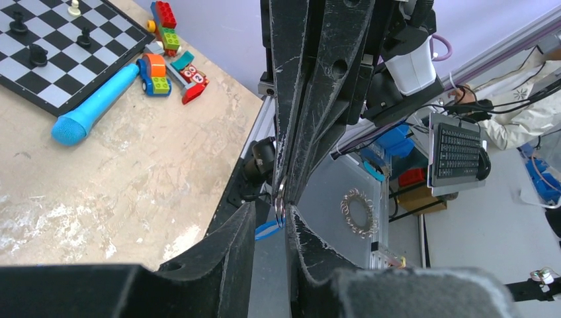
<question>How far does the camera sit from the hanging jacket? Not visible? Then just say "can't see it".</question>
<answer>can't see it</answer>
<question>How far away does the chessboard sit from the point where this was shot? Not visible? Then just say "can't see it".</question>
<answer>About 20.9 inches from the camera.</answer>
